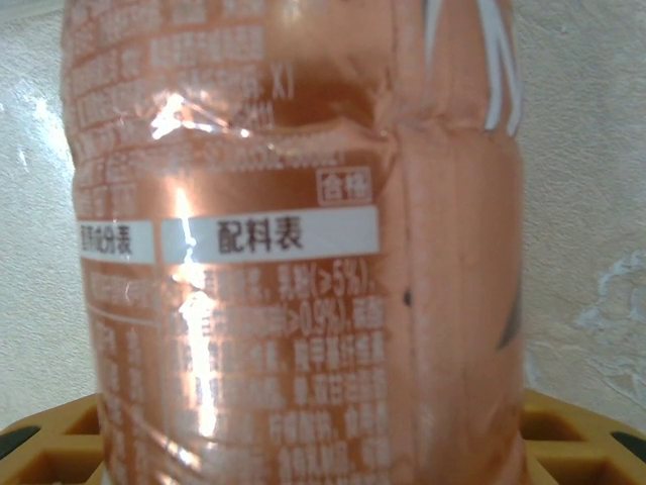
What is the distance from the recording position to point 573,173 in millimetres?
80

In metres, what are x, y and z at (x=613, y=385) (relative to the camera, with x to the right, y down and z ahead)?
(0.065, 0.033, 0.088)

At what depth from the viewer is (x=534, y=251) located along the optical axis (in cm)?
8.4

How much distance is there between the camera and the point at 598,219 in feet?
0.268

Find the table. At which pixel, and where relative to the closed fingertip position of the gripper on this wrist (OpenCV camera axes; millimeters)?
(596,201), offset (56, -42, -13)

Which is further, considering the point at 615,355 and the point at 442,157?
the point at 615,355

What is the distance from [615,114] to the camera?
0.077m

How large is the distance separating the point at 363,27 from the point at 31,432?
0.253 ft

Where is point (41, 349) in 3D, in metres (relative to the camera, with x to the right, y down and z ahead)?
(-0.074, 0.029, 0.104)

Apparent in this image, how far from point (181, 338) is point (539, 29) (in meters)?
0.084

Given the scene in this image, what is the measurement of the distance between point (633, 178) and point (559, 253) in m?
0.020

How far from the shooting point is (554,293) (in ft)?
0.281

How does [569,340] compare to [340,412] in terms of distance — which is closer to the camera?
[340,412]

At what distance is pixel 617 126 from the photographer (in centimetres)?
7.8

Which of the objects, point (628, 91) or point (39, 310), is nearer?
point (628, 91)

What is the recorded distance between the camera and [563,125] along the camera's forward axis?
3.10 inches

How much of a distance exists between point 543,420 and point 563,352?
2.7 cm

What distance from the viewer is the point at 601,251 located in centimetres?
8.3
